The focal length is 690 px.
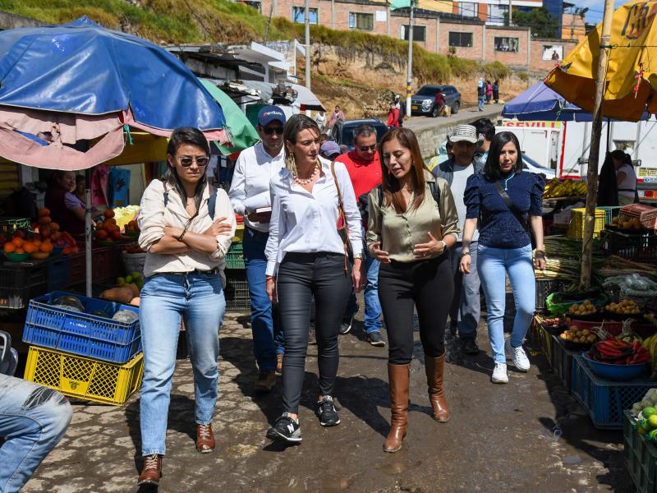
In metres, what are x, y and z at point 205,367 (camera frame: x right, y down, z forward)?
(-0.77, 0.76, 4.35)

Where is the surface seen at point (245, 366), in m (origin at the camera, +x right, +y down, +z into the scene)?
(-0.75, 1.09, 6.32)

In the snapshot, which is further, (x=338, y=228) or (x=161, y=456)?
(x=338, y=228)

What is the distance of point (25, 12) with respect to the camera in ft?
62.6

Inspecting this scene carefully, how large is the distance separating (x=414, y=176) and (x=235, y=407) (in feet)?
7.31

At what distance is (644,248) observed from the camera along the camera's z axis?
314 inches

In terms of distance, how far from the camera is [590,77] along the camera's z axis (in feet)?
22.0

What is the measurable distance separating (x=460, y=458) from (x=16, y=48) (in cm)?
442

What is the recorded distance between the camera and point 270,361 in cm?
555

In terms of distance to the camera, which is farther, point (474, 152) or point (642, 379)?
point (474, 152)

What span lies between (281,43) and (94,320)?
27765 millimetres

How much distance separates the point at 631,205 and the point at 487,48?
60539mm

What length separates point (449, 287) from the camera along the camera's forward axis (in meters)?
4.66

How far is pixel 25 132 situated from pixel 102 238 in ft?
7.85

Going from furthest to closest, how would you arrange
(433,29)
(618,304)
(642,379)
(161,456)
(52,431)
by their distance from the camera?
(433,29)
(618,304)
(642,379)
(161,456)
(52,431)

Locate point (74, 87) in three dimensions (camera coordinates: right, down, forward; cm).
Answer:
(-189, -118, 517)

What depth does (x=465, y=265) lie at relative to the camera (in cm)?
533

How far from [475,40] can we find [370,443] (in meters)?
65.0

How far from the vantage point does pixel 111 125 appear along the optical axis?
5.16 m

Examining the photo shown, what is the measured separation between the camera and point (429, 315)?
4.68 m

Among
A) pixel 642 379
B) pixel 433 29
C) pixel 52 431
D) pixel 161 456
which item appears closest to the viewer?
pixel 52 431

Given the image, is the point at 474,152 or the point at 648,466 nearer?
the point at 648,466

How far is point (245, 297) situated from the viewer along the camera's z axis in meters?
8.30
